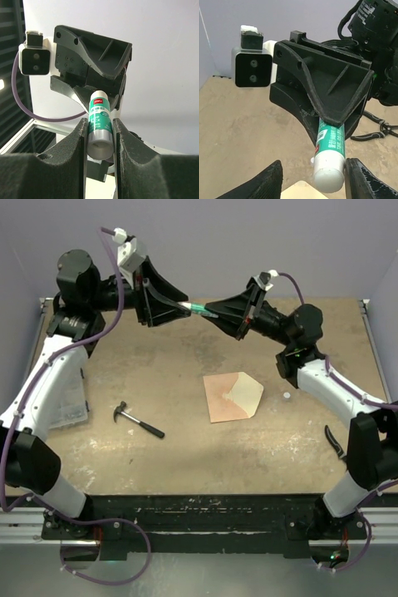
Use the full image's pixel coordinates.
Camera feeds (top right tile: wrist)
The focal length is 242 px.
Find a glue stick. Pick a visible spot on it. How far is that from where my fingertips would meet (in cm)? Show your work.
Where the fingertips would meet: pixel (317, 162), depth: about 14.8 cm
Glue stick: pixel (330, 148), depth: about 14.7 cm
Forward = object depth - fingertip depth = 14.7 - 14.8 = -0.1 cm
Right of the fingertips: about 0.8 cm
Down from the fingertips: about -0.9 cm
Total distance = sqrt(forward^2 + right^2 + down^2) = sqrt((-0.1)^2 + 0.8^2 + (-0.9)^2) = 1.2 cm
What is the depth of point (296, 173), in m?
0.615
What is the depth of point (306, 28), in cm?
73.5
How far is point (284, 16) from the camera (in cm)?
71.7
